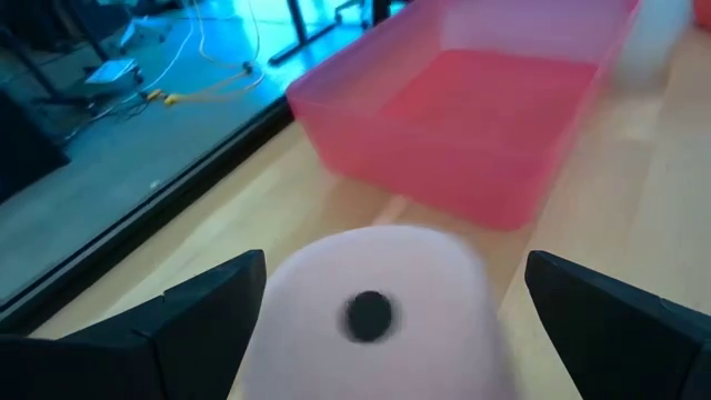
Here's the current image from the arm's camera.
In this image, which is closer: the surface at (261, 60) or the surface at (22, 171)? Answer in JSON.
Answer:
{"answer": "surface at (22, 171)"}
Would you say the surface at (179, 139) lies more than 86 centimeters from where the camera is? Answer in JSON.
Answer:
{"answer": true}
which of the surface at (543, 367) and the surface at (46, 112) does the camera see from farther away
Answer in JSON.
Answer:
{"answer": "surface at (46, 112)"}
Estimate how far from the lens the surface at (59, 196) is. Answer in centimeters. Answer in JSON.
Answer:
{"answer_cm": 172}
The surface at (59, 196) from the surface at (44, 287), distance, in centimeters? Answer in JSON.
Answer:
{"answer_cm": 195}
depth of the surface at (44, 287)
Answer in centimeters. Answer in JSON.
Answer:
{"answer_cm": 23}
